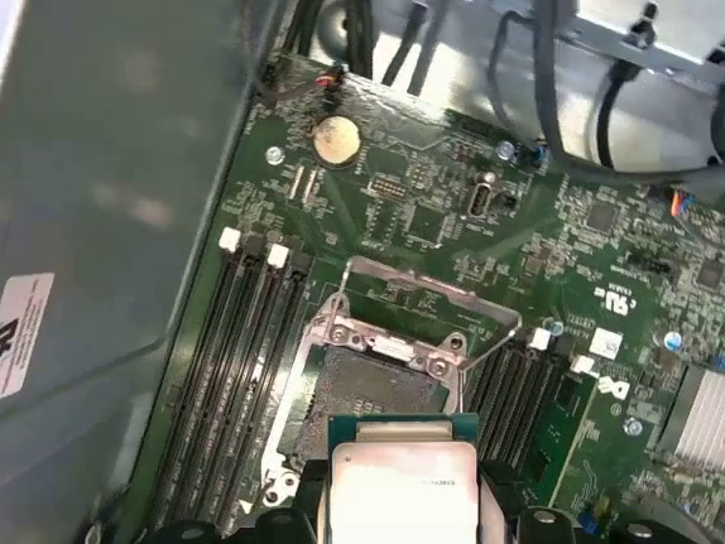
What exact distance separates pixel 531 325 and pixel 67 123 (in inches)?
7.54

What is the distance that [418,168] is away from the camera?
0.732 feet

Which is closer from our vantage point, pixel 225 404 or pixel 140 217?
pixel 140 217

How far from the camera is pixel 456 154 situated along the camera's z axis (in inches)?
8.78

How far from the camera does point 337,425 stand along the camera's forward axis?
0.148 m

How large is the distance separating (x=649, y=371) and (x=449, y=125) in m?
0.147

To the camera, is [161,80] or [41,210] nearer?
[41,210]

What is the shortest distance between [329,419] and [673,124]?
0.216 meters

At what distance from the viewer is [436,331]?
22.6 centimetres

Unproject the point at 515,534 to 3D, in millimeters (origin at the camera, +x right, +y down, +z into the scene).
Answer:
(33, 57, 104)

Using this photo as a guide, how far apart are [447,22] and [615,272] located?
0.458ft

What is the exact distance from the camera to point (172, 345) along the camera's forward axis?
0.737 ft

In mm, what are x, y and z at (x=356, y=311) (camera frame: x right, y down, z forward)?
(-2, 18, 225)

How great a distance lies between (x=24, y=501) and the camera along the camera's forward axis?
14.7 centimetres

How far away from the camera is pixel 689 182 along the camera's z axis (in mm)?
214

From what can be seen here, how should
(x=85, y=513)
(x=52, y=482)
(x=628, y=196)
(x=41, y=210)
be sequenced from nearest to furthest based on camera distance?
1. (x=41, y=210)
2. (x=52, y=482)
3. (x=85, y=513)
4. (x=628, y=196)

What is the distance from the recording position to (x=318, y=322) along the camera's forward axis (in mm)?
219
